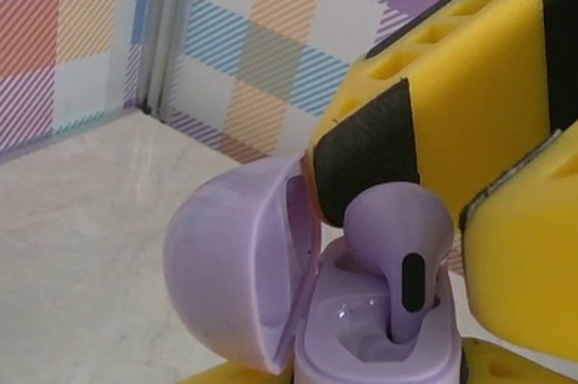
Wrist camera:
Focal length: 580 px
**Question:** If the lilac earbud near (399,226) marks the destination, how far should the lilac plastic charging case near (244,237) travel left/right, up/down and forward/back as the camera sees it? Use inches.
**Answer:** right: 0.8 inches, up: 0.0 inches and forward: 0.2 inches

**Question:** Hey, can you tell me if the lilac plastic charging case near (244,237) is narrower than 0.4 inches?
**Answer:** no

